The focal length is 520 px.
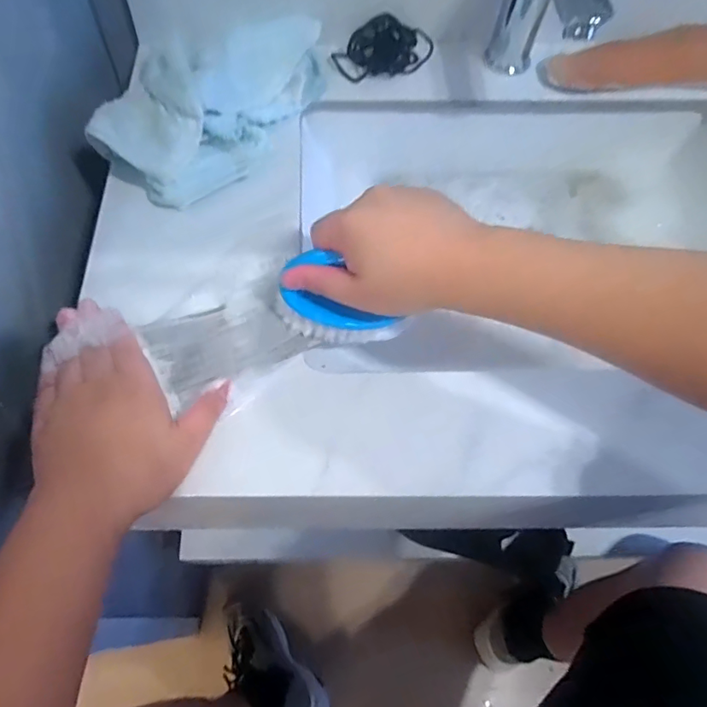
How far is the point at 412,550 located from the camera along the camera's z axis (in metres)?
0.730

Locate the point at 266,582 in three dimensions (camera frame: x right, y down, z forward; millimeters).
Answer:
(-179, 462, 1040)

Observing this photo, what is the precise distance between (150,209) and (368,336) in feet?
0.725

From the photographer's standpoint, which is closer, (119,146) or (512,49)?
(119,146)

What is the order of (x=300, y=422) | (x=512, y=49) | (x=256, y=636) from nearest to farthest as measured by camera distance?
(x=300, y=422) → (x=512, y=49) → (x=256, y=636)

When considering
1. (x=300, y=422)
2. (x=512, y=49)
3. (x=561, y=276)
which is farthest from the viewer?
(x=512, y=49)

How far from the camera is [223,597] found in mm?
1045

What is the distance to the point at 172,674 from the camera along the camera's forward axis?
3.065ft

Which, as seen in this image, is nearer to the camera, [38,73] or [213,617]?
[38,73]

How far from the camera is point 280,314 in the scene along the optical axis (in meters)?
0.398

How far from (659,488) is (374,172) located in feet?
1.352

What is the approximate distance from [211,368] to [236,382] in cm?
2.2

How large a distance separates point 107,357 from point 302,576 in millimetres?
832

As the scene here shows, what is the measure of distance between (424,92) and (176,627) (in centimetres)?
96.0

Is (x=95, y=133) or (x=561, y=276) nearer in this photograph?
(x=561, y=276)

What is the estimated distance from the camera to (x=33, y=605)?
23.2cm

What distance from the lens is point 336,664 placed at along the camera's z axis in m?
1.011

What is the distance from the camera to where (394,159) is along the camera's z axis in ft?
1.911

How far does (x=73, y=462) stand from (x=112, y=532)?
47mm

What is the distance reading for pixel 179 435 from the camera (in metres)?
0.331

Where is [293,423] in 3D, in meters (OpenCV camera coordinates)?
(-0.045, 0.050, 0.372)

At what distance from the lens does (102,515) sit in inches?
10.88

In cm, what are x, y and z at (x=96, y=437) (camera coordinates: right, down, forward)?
(-15.8, 5.2, 30.3)
